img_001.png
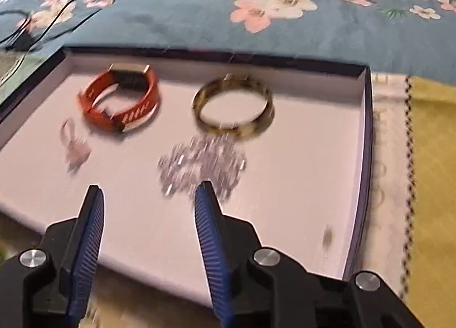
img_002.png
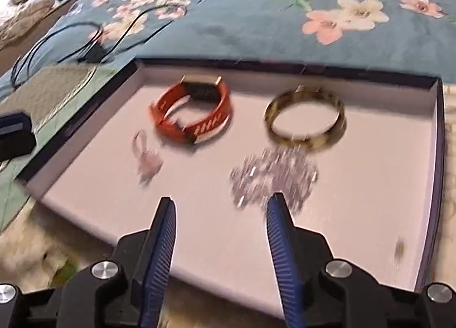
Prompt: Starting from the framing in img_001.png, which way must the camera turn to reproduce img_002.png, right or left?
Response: left

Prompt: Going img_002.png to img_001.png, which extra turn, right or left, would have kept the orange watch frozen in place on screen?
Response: left

